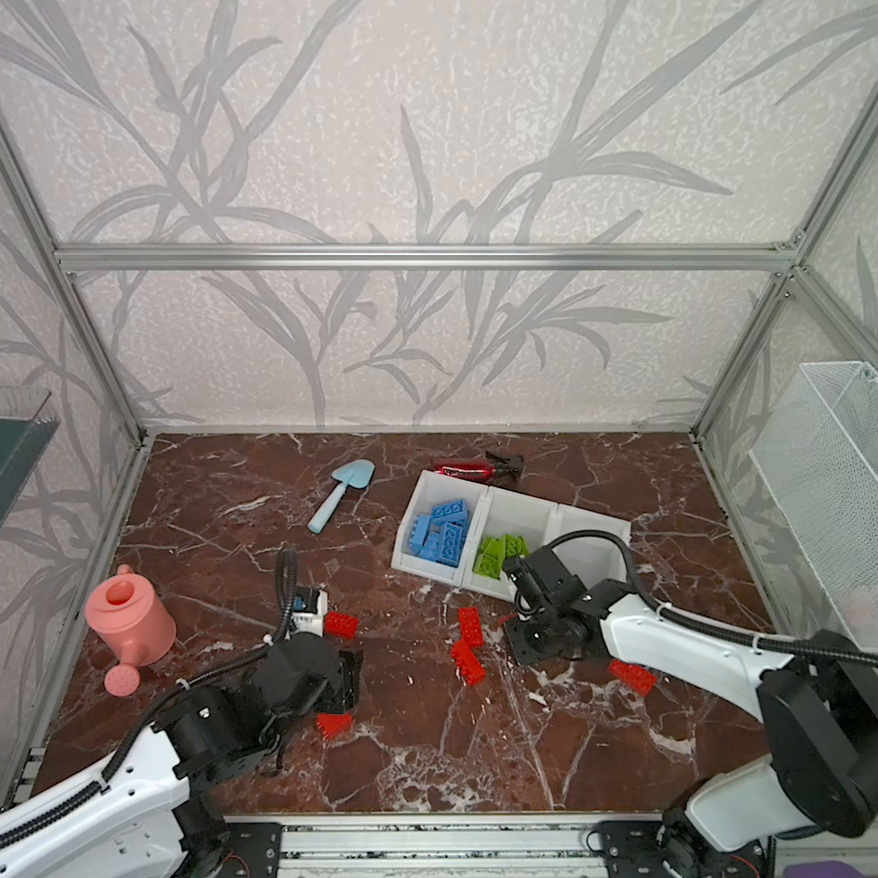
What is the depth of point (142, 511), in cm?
110.8
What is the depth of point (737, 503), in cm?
116.1
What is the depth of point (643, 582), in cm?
100.8
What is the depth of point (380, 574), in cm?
102.0
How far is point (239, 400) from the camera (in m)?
1.215
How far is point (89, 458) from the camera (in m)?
1.112
